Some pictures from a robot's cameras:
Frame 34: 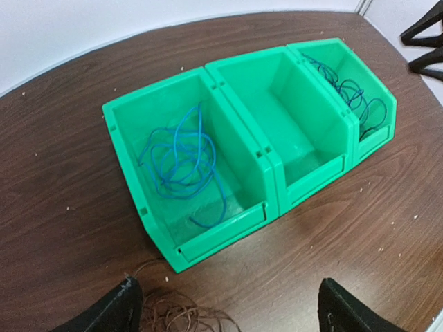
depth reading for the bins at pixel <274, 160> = 0.206 m
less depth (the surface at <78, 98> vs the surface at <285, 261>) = the surface at <285, 261>
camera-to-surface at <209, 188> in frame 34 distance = 0.272 m
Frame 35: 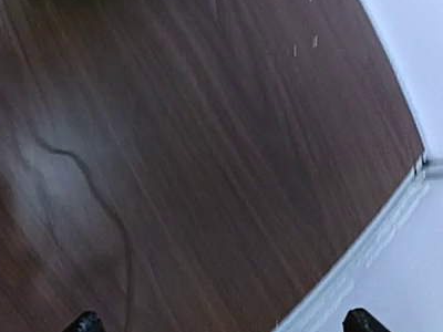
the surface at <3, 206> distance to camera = 0.234 m
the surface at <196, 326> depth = 0.300 m
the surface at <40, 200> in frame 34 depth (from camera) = 0.241 m
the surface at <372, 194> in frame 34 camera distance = 0.296 m
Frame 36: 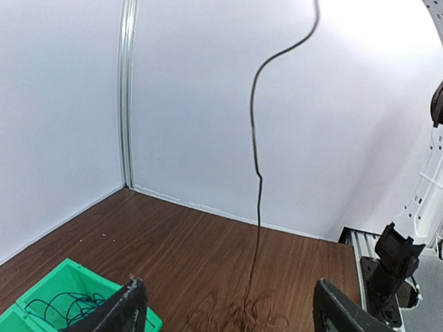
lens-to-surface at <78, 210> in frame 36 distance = 0.569 m
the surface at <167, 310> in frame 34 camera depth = 0.217 m
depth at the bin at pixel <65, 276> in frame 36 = 0.283 m
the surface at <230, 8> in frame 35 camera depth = 0.338 m
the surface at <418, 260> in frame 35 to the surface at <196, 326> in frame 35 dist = 0.288 m
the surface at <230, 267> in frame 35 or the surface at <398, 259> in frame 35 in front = the surface at <230, 267> in frame 35
